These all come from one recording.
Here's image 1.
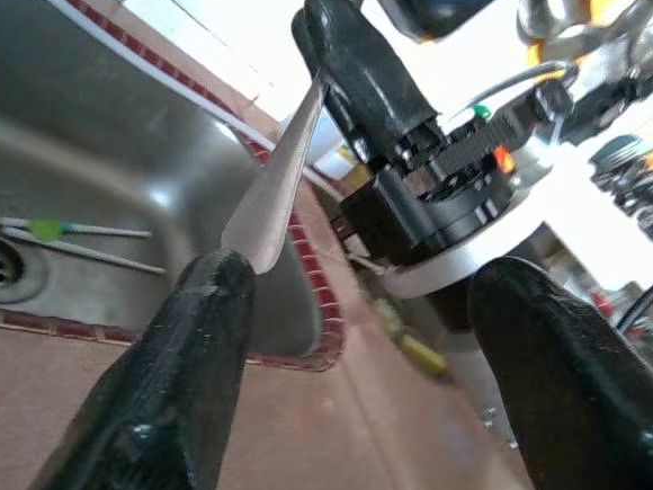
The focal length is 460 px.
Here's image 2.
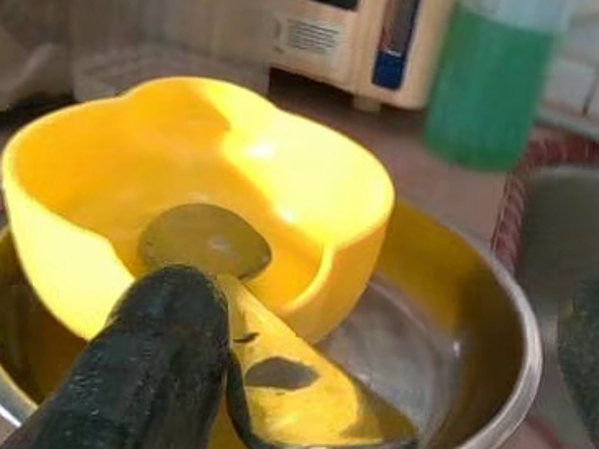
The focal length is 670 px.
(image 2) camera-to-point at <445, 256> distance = 23.6cm.
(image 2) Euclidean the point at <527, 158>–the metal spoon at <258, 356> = 31.6cm.
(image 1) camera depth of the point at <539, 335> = 7.5cm.
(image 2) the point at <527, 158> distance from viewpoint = 40.6cm.
